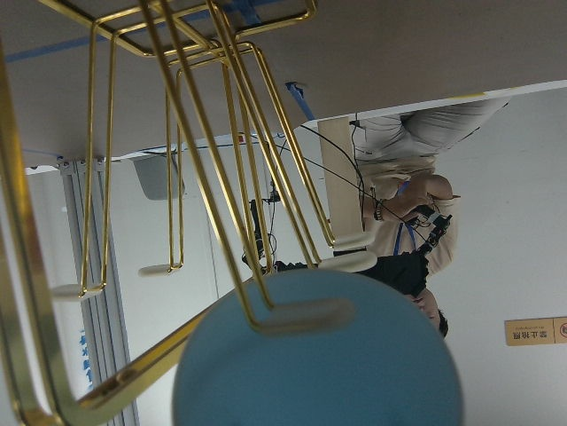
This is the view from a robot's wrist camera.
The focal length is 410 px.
(1) Point [241, 384] vs point [485, 19]: is the first one farther from the camera?
Solution: nope
(2) Q: distance between point [334, 327] and point [273, 41], in cm?
Solution: 24.7
(3) quick q: point [344, 104] farther from cam than point [273, 41]?
Solution: yep
(4) What distance is point [424, 58] from the camera at, in cm?
Solution: 40.0
(5) Camera-to-point [208, 388] range, in cm?
Solution: 16.7
